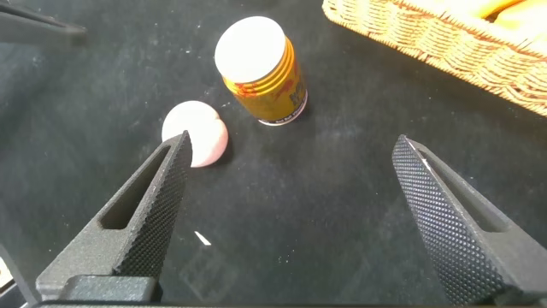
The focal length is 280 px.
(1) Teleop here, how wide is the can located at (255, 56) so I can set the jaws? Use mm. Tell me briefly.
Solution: The physical width of the can located at (255, 56) comes out to 60 millimeters.
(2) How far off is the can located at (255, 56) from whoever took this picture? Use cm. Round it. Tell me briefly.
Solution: From the lens, the can located at (255, 56) is about 22 centimeters away.
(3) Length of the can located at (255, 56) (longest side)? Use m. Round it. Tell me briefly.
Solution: The true length of the can located at (255, 56), not its pixel size, is 0.10 meters.
